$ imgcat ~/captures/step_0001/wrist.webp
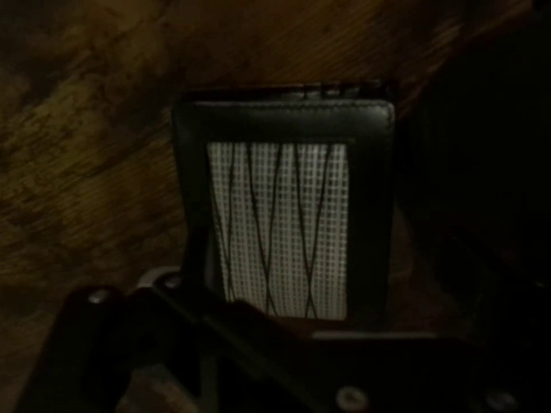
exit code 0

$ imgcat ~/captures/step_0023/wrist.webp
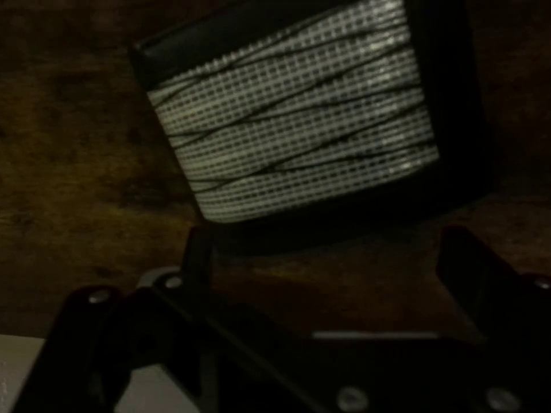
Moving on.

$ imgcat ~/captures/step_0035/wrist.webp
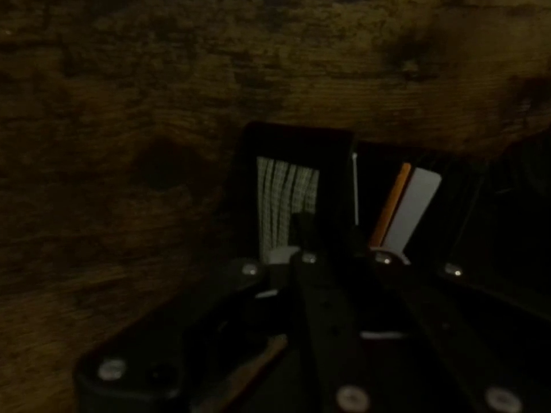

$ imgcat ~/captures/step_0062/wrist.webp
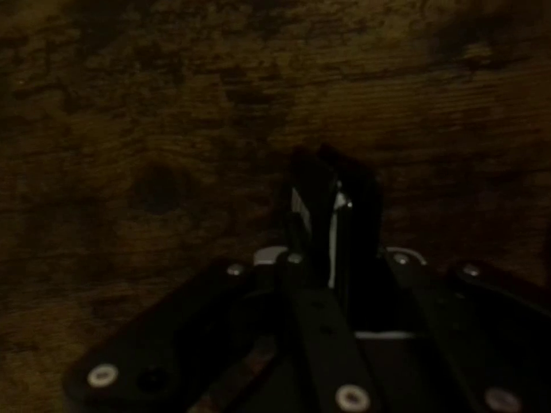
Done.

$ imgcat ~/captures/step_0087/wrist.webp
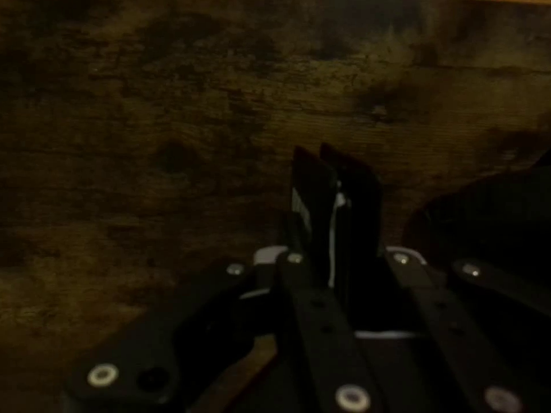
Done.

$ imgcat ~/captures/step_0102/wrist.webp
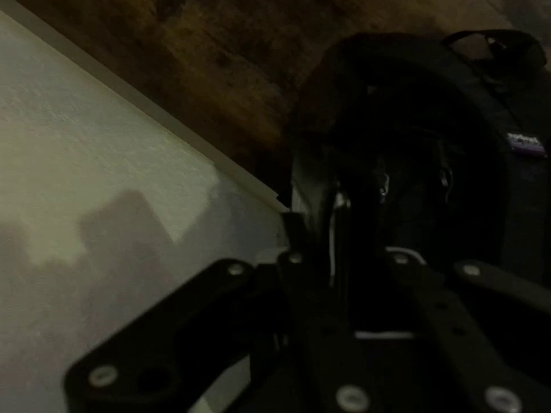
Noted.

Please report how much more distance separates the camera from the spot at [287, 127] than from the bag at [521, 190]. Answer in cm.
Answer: ~20.7cm
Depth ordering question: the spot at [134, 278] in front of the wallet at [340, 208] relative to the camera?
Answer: no
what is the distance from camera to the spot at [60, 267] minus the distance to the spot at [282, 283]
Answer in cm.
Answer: ~12.6cm
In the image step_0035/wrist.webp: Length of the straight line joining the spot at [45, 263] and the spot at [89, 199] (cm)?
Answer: ~3.7cm
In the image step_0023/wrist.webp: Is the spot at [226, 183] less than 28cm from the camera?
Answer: yes
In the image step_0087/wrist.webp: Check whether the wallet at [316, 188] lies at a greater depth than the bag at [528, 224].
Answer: no
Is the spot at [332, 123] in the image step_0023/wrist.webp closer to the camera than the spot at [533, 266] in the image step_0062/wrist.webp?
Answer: yes
